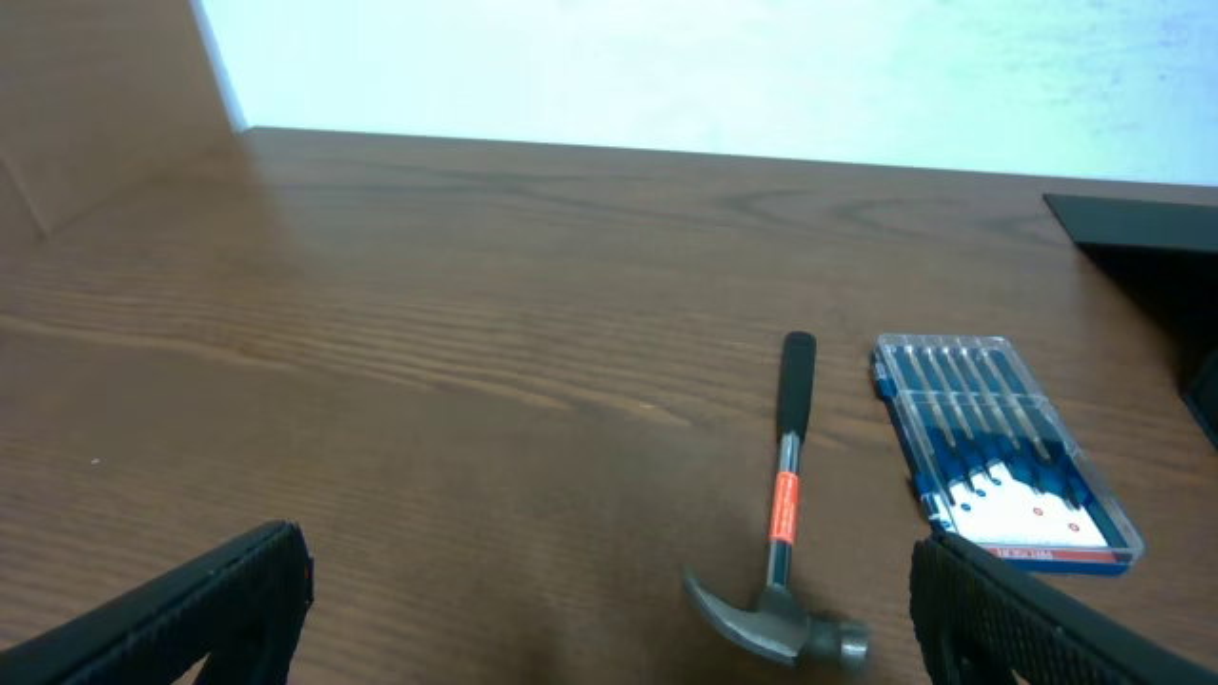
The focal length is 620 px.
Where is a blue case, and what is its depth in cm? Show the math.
Pixel: (1013, 491)
Edges: (903, 335), (1065, 572)
Span in the image = √((1065 - 903)² + (572 - 335)²) = 287 px
Actual span ≈ 13.3 cm
Depth = focal length × actual span / span in the image = 620 × 13.3 / 287 = 28.7 cm
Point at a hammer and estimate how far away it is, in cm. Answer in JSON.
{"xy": [775, 630], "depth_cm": 21.1}
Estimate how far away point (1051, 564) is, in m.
0.24
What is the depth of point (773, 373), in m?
0.34
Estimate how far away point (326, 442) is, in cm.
30.4
